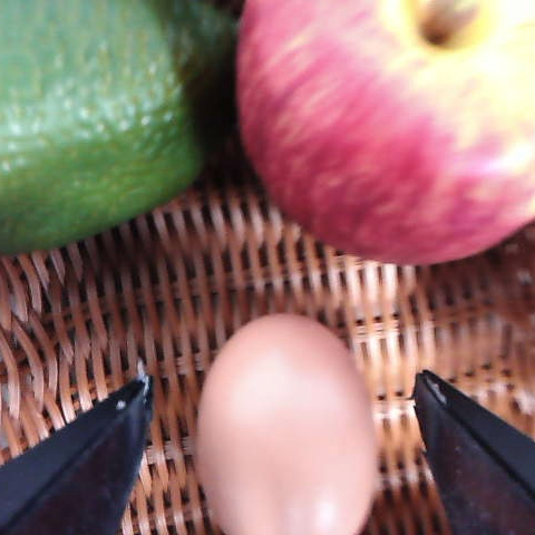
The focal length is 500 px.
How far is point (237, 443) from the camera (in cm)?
10.9
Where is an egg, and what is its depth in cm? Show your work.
Position in the image: (287, 440)
Edges: (197, 424), (373, 424)
Size in pixels = 373 − 197 = 176 px
Actual size ≈ 4.1 cm
Distance = focal length × actual size ÷ size in pixels = 500 × 4.1 ÷ 176 = 11.6 cm
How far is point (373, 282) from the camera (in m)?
0.143
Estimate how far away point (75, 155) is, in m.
0.095
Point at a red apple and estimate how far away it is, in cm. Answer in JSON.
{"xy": [412, 128], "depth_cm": 7.1}
